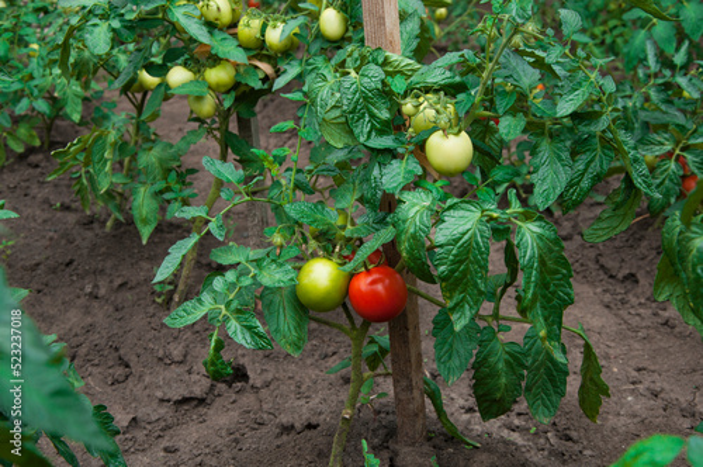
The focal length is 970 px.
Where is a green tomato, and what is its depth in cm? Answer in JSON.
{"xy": [322, 284], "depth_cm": 108.7}
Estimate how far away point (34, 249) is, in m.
1.81
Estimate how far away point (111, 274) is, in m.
1.74
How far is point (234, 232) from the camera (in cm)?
186.4
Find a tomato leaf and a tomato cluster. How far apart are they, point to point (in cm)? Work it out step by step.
Tomato leaf: at (544, 279), depth ≈ 98.7 cm
Tomato cluster: at (360, 287), depth ≈ 108.8 cm
Difference across the image ≈ 18.6 cm
Depth difference = 108.8 - 98.7 = 10.1 cm
Straight-line distance = sqrt(difference across the image^2 + depth difference^2) = sqrt(18.6^2 + 10.1^2) = 21.2 cm
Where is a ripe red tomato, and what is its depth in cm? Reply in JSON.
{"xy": [378, 294], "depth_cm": 107.9}
